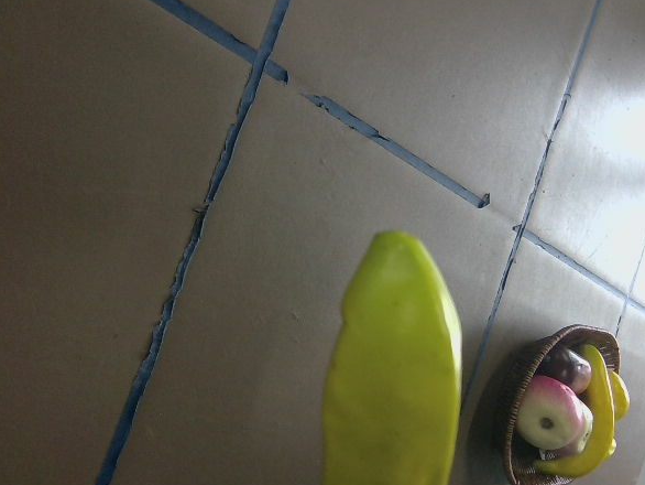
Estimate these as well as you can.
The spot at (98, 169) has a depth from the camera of 30.1 cm.
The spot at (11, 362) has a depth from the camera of 29.2 cm.
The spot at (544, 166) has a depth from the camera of 61.3 cm.
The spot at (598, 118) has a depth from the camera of 67.7 cm.
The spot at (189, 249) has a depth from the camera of 34.6 cm.
